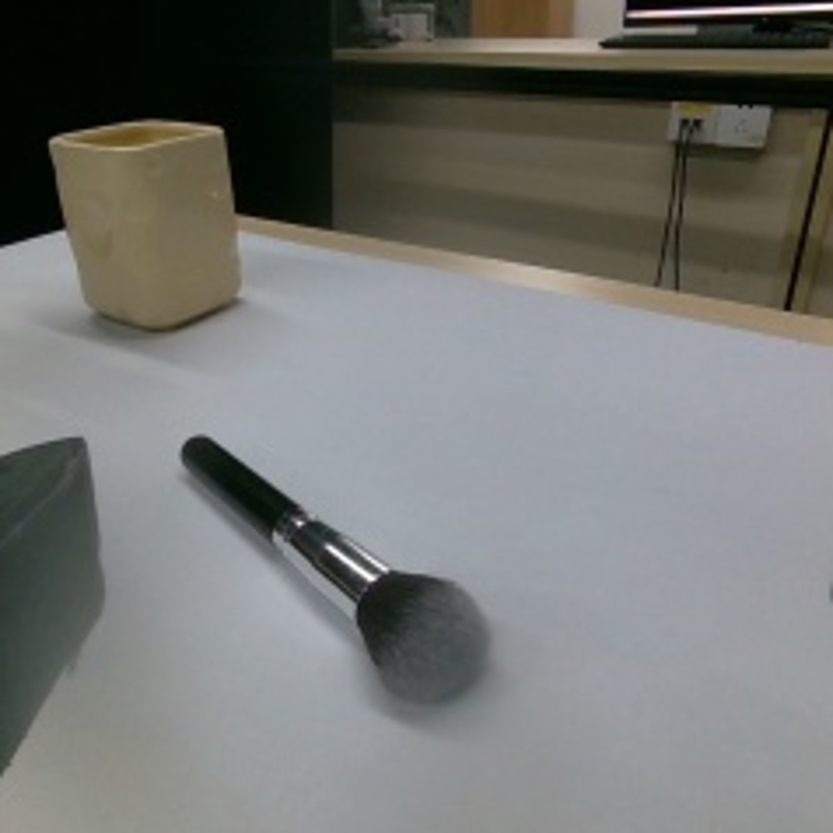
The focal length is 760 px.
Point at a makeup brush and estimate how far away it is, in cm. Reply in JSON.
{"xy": [421, 628], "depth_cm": 20.7}
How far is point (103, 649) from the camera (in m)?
0.235
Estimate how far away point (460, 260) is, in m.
0.629
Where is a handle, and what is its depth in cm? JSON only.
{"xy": [236, 484], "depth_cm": 29.0}
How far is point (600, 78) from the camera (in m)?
1.169
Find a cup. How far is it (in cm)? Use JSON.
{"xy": [138, 169], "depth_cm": 41.0}
